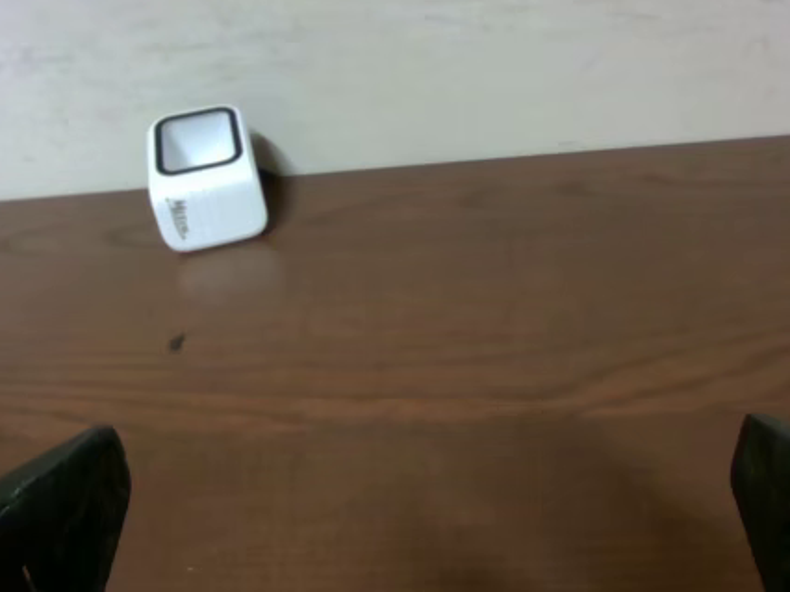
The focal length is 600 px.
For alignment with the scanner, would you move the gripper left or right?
left
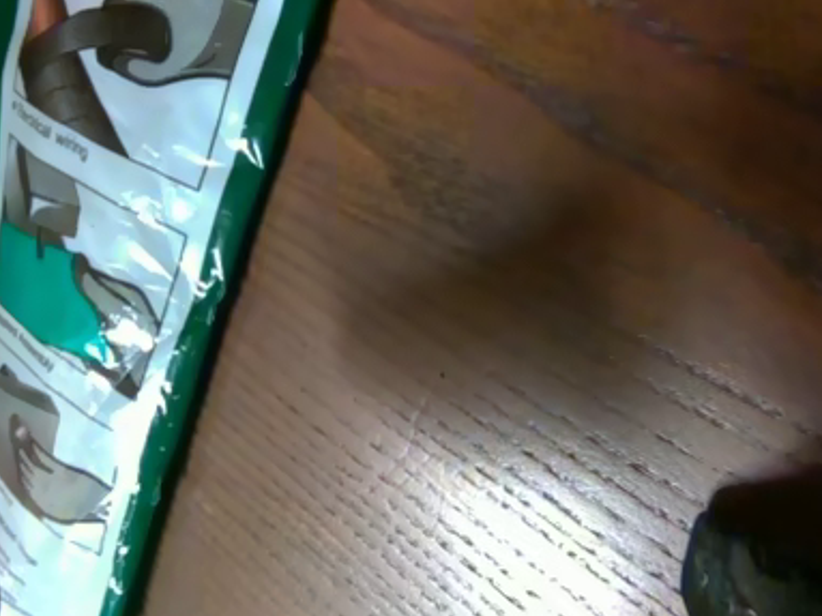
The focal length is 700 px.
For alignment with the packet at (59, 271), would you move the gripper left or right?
left
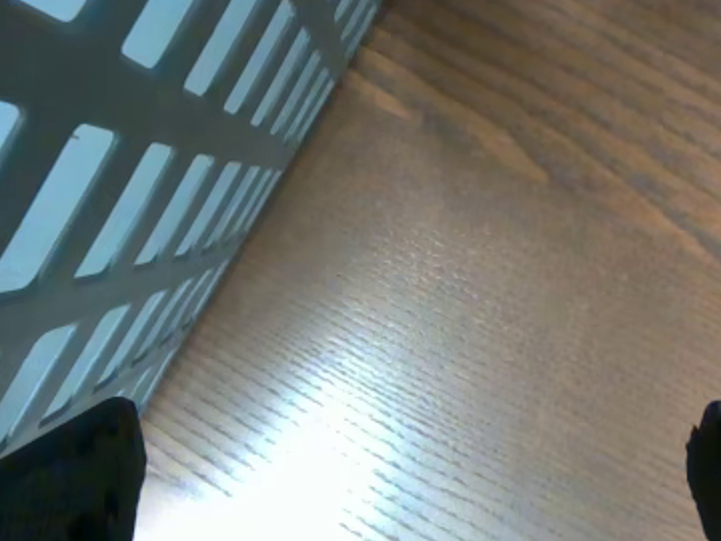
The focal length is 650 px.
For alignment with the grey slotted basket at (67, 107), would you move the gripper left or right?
left
